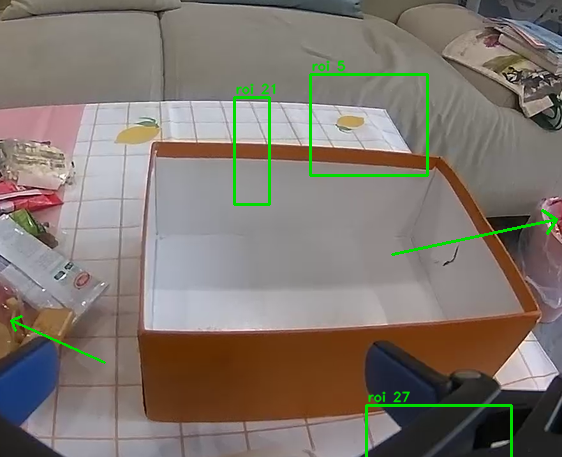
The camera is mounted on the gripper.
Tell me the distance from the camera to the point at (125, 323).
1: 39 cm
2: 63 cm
1
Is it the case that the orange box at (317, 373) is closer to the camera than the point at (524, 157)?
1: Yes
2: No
1
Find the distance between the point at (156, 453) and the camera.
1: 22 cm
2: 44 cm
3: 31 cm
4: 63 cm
3
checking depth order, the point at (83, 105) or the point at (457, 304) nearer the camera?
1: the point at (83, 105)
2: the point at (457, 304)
2
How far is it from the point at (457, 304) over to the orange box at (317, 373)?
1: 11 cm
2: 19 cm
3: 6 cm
2
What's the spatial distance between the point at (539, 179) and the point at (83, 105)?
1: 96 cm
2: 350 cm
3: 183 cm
1
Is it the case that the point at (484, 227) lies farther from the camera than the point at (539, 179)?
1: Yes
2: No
2
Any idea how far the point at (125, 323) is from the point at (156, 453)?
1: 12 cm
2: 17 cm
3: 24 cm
1
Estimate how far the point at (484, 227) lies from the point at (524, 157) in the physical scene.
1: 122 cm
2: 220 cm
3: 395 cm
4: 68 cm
4
